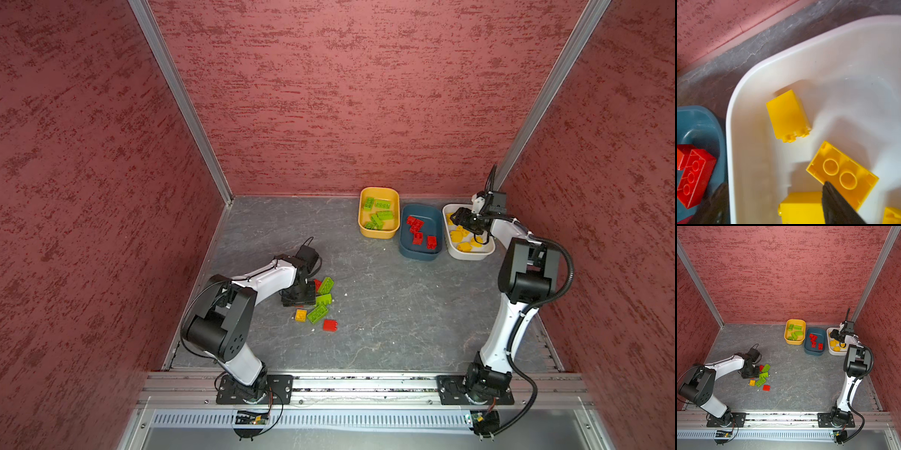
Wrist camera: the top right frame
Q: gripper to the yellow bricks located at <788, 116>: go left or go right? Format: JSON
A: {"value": "right"}
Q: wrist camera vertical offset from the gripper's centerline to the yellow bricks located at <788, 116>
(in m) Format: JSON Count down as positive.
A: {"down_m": -0.02}
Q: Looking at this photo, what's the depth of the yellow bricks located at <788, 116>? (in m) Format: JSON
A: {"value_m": 0.14}
